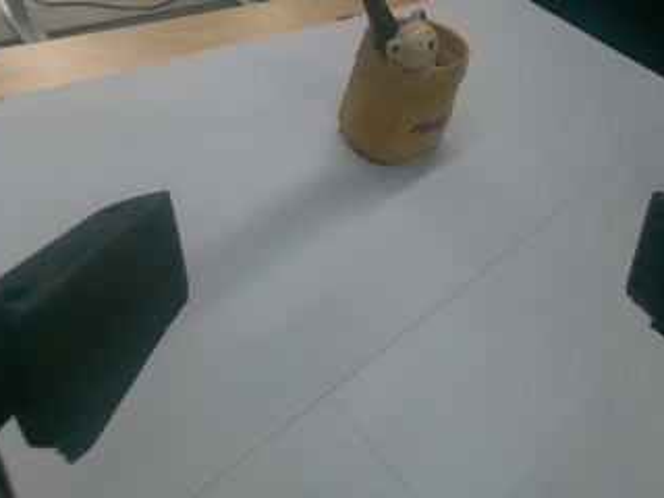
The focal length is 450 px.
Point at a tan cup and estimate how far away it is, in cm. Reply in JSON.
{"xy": [405, 102], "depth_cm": 29.6}
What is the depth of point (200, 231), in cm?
26.8
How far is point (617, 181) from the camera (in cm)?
38.2
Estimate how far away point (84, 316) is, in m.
0.06
